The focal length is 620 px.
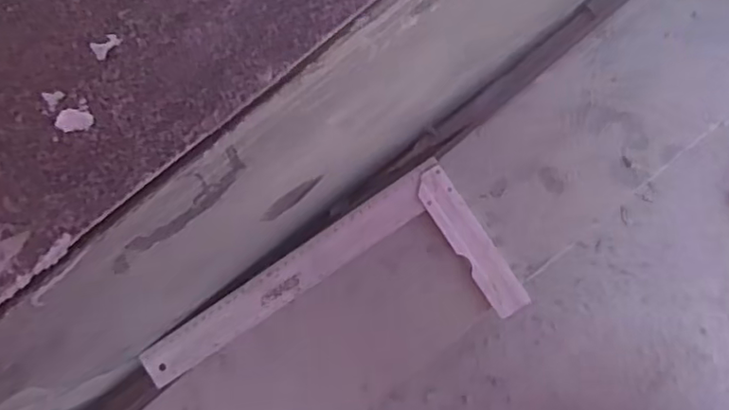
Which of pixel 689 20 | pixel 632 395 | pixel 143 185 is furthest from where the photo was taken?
pixel 632 395

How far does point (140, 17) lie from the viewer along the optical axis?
294 millimetres

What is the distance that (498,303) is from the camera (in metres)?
0.59

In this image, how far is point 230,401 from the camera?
64.4 centimetres

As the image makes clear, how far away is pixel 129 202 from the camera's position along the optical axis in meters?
0.29

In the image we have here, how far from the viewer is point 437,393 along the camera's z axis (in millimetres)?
684

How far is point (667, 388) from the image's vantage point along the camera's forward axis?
654 millimetres

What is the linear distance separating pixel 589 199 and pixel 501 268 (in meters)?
0.11

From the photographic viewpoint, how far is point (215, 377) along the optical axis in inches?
24.97

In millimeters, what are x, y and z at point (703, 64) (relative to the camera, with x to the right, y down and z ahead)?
(325, -134, 583)

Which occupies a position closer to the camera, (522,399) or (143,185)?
(143,185)

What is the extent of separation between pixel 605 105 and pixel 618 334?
0.820 ft

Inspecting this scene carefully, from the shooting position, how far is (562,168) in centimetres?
59.8

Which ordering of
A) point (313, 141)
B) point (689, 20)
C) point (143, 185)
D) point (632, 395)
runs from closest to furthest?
point (143, 185)
point (313, 141)
point (689, 20)
point (632, 395)

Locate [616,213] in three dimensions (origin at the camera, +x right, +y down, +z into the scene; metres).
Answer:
(0.271, 0.009, 0.661)

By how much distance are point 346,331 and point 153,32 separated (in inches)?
16.33

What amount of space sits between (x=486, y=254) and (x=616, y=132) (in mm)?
172

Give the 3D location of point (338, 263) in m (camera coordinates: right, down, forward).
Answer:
(-0.025, 0.058, 0.618)

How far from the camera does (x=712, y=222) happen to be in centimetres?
64.9

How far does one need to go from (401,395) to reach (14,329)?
0.45 metres

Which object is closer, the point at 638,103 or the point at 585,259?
the point at 638,103

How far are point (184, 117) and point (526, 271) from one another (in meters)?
0.41

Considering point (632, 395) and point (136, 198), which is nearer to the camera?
point (136, 198)
